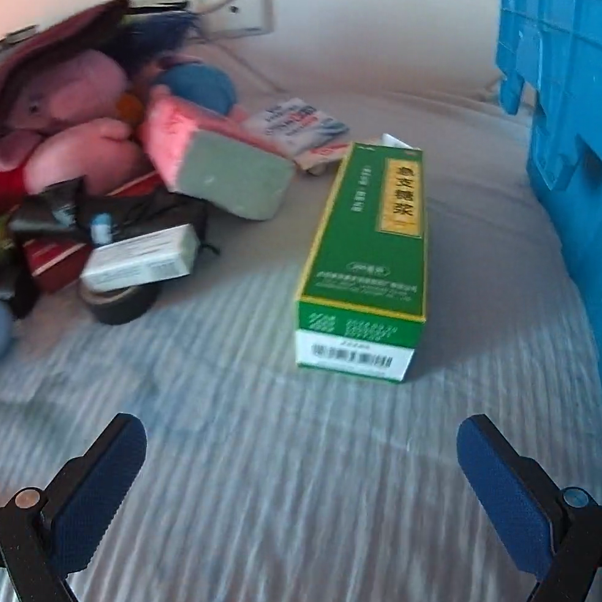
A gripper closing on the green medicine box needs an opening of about 5.2 cm.
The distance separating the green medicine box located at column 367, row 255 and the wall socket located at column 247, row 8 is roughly 44.5 cm.
